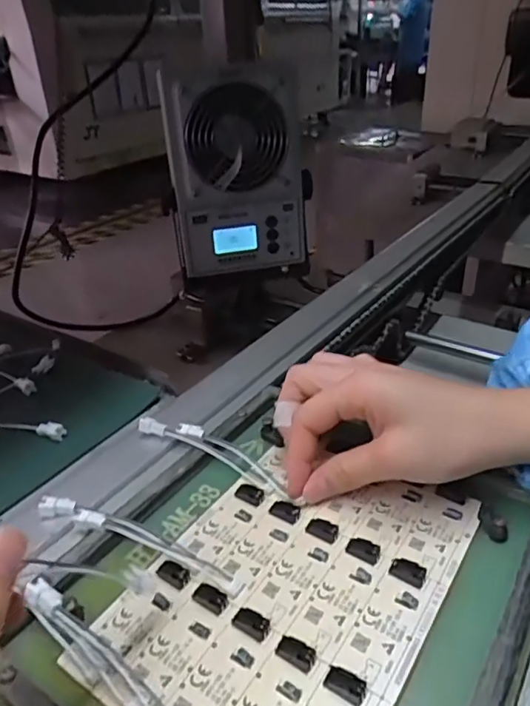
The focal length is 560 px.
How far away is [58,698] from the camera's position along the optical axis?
0.228 meters

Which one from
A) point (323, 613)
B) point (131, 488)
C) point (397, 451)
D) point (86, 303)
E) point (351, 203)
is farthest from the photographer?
point (86, 303)

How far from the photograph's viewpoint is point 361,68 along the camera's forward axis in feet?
8.627

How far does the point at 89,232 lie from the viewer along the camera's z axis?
233.7 cm

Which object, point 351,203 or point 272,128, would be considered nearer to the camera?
point 272,128

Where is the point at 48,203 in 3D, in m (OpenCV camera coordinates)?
(-0.901, -0.624, 2.313)

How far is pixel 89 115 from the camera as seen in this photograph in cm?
261.8

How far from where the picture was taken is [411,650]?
0.245 meters

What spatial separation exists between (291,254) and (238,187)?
113 millimetres

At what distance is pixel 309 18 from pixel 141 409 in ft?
6.866

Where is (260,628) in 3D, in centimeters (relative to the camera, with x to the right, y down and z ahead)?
(-0.2, 12.4, 25.0)

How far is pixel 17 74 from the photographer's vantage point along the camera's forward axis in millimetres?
2408

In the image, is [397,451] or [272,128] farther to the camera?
[272,128]

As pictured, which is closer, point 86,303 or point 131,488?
point 131,488

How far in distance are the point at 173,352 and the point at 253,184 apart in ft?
0.699

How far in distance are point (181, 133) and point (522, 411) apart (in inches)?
17.95

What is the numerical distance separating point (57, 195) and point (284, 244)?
6.370 ft

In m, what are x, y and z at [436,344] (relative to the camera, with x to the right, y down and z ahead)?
(0.186, -0.009, 0.603)

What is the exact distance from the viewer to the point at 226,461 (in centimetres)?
34.3

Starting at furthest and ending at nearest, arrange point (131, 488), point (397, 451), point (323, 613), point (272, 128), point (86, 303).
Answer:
point (86, 303)
point (272, 128)
point (131, 488)
point (397, 451)
point (323, 613)

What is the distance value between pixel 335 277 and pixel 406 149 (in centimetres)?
49.1

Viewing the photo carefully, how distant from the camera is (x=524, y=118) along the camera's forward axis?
1.562m

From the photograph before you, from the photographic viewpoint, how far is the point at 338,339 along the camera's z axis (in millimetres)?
484
